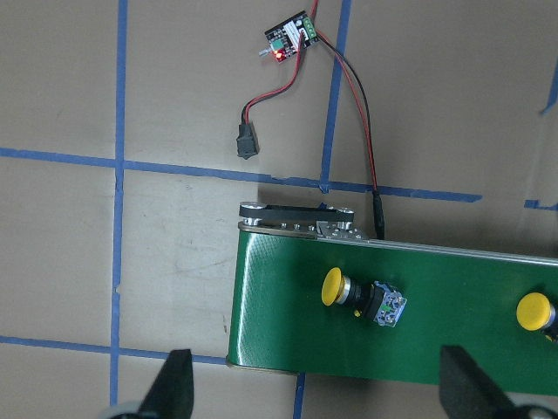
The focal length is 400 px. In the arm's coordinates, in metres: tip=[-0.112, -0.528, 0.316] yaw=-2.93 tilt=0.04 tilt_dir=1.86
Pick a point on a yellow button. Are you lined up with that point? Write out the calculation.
Yellow button: pixel (534, 312)
Spot straight below the gripper: (294, 231)
Offset right in the image ≈ 0.241 m
Offset up in the image ≈ -0.087 m
Image right, in the arm's axes = (cos(yaw), sin(yaw)) = (cos(-2.93), sin(-2.93)) = (-0.978, -0.210)
Image up, in the arm's axes = (-sin(yaw), cos(yaw)) = (0.210, -0.978)
Move = offset right · image right + offset up · image up = 0.241 · (-0.978, -0.210) + (-0.087) · (0.210, -0.978) = (-0.254, 0.034) m
Goal = tip + move = (-0.112, -0.528) + (-0.254, 0.034) = (-0.366, -0.494) m
Distance to move = √((-0.254)² + 0.034²) = 0.256 m
Lined up (within 0.02 m)? 0.256 ≥ 0.02, so no
